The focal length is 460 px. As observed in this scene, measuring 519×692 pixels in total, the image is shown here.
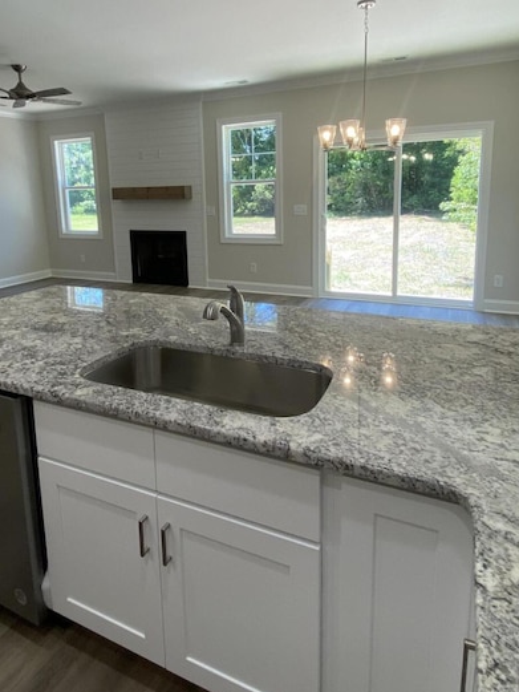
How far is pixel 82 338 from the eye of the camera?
1.68m

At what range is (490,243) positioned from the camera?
5.12m

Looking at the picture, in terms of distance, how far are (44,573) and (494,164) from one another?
5215 mm

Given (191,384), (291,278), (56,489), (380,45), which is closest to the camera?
(56,489)

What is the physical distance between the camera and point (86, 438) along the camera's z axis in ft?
4.36

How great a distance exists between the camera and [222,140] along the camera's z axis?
19.1 feet

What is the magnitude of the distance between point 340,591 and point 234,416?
0.44 m

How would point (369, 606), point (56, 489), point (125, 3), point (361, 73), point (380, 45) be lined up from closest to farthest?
point (369, 606), point (56, 489), point (125, 3), point (380, 45), point (361, 73)

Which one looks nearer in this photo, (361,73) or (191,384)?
(191,384)

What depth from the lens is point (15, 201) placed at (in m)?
6.72

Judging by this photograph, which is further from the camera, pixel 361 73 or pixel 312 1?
pixel 361 73

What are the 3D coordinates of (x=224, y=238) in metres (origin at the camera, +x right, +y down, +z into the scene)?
(-0.50, -1.54, 6.32)

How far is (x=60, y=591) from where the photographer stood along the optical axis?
161 cm

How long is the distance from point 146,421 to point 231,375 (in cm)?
53

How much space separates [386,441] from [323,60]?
4641mm

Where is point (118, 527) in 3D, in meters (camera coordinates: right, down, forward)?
(-0.40, 0.49, 1.39)

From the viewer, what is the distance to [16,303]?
2165mm

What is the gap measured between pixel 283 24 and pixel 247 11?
1.39ft

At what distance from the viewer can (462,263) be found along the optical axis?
211 inches

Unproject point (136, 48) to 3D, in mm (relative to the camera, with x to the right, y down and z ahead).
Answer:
(-1111, -2675, 3672)

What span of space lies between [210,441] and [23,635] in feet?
3.84

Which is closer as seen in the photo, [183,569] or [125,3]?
[183,569]

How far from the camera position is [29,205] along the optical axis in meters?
6.97
